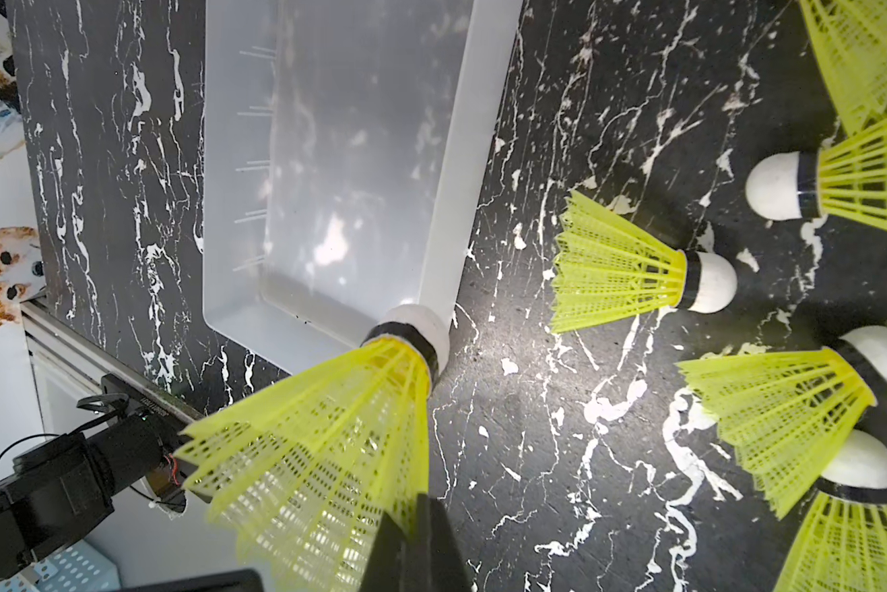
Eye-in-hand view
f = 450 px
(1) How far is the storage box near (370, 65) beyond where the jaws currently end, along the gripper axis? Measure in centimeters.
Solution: 24.3 centimeters along the approach axis.
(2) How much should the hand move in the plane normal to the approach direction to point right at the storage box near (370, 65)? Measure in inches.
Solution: The gripper should go 1.3 inches left and 2.6 inches up.
